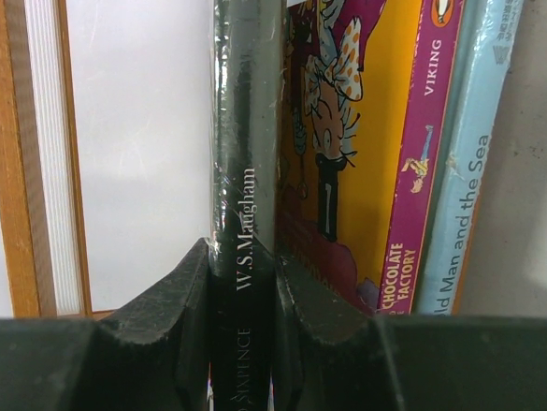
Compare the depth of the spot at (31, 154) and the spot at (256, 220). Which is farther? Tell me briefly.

I'd go with the spot at (31, 154).

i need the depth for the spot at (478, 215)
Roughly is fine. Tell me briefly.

About 0.15 metres from the camera.

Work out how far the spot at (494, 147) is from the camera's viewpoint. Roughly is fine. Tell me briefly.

Somewhere near 0.14 metres.

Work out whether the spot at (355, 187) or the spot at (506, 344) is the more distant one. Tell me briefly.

The spot at (355, 187) sits farther back.

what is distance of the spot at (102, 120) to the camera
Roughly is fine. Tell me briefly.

0.50 metres.

